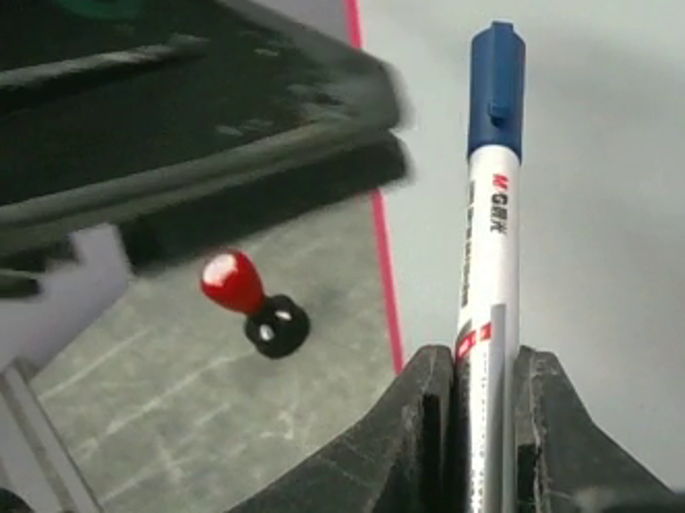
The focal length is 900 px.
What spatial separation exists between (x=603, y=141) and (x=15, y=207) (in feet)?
0.752

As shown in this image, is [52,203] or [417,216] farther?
[417,216]

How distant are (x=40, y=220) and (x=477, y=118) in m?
0.081

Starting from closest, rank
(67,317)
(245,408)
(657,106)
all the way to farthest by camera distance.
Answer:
(657,106)
(245,408)
(67,317)

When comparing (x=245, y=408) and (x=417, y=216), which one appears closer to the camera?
(x=417, y=216)

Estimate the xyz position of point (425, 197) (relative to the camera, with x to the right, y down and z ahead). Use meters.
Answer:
(0.037, -0.026, 0.393)

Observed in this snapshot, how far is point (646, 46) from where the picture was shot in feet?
1.008

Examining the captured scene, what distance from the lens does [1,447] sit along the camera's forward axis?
2.359 feet

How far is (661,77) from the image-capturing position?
0.306 m

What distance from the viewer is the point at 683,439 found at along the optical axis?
1.108ft

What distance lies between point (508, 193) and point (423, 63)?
0.221 m

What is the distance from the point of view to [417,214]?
15.67 inches

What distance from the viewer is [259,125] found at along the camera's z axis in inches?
6.43

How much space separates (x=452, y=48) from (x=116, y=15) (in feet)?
0.712

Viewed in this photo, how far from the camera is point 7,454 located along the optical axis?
0.710 meters

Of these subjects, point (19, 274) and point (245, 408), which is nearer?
point (19, 274)

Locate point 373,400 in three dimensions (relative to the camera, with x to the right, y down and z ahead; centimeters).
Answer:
(2.1, 8.8, 55.9)

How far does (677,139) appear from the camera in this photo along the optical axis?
30.7 cm

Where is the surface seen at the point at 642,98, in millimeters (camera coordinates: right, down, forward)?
(109, -58, 313)

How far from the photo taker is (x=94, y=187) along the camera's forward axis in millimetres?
162

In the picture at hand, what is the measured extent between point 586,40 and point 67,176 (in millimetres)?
220

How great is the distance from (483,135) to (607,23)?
167mm

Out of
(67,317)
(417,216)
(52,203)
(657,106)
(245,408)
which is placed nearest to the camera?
(52,203)
